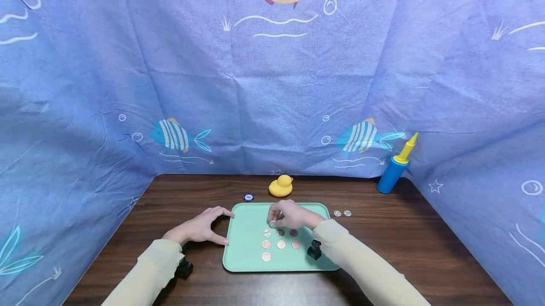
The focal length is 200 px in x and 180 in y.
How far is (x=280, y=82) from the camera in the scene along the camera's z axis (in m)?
0.525

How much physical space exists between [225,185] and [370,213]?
0.515 m

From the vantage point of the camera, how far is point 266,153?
676 millimetres

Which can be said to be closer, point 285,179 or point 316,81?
point 316,81

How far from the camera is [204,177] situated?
2.559ft

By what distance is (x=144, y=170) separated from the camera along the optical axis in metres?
0.686

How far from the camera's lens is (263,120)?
58.9 centimetres

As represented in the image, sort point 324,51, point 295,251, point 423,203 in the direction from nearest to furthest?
point 324,51 → point 295,251 → point 423,203

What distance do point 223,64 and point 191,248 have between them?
53.7cm

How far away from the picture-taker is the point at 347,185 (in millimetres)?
762

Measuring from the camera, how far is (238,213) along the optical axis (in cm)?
61.4

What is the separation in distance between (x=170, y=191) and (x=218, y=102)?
404 mm

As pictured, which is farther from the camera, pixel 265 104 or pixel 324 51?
pixel 265 104

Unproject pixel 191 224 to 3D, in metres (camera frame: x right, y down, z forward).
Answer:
(-0.205, 0.201, 0.500)

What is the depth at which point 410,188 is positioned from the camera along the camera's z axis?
747 millimetres

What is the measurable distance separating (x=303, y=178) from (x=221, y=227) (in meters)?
0.362

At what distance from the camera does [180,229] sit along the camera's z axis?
1.591ft

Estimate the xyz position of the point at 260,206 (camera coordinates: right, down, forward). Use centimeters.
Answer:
(-4.0, 19.0, 64.1)

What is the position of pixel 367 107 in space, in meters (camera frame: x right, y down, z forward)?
(0.292, -0.156, 0.606)

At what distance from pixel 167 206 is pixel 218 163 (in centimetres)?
22.5

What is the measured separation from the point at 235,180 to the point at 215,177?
0.271ft

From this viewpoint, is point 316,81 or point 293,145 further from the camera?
point 293,145

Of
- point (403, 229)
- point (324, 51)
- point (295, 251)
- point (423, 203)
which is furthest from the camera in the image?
point (423, 203)
